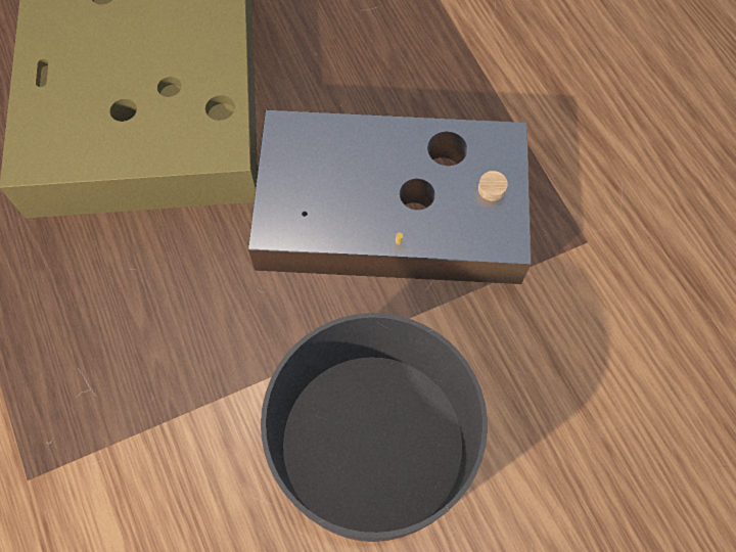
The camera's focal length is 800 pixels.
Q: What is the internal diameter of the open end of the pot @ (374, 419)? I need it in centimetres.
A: ~12.6 centimetres
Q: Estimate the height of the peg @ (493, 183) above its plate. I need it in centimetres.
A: ~0.8 centimetres
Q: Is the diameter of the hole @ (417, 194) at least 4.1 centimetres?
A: No
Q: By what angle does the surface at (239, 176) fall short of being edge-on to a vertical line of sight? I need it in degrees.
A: ~1 degree
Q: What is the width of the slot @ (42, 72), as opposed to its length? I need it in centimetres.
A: ~0.8 centimetres
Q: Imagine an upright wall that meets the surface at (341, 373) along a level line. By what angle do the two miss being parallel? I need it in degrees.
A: ~90 degrees
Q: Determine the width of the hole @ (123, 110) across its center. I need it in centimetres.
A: ~1.9 centimetres
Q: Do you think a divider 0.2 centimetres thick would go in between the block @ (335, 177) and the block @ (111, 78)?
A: Yes
